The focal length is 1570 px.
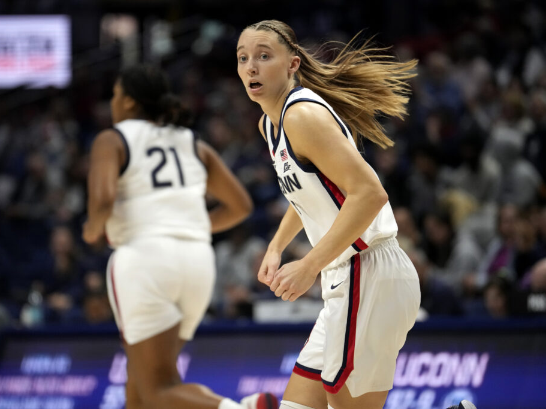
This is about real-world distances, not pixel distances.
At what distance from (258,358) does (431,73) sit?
12.1 meters

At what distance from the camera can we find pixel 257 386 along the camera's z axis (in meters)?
10.3

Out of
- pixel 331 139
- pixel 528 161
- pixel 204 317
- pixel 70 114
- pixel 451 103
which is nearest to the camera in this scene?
pixel 331 139

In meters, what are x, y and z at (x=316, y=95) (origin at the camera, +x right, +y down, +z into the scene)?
(0.15, -0.39, 5.55)

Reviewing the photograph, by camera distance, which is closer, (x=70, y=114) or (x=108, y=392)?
(x=108, y=392)

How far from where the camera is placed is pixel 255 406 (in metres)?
6.84

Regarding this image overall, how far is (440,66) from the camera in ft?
70.8

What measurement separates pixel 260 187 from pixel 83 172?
4.30 metres

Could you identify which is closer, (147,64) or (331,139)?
(331,139)

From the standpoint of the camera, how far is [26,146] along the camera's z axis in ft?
88.2

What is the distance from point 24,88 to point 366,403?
89.3 feet

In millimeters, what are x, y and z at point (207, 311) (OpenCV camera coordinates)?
(-573, 936, 13768)

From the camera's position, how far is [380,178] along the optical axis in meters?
17.4

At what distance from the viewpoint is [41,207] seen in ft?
78.9

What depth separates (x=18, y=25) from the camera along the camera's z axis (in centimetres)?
3268

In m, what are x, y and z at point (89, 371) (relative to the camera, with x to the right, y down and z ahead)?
(-1.30, 1.18, 11.11)

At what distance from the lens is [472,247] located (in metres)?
15.3

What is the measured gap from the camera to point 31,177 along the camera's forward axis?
2466 centimetres

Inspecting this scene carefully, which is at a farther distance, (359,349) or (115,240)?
(115,240)

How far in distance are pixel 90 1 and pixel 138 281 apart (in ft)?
87.4

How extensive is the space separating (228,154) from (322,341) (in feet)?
55.3

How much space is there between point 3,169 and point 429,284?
14.5m

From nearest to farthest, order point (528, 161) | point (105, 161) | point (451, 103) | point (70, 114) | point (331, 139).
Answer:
1. point (331, 139)
2. point (105, 161)
3. point (528, 161)
4. point (451, 103)
5. point (70, 114)
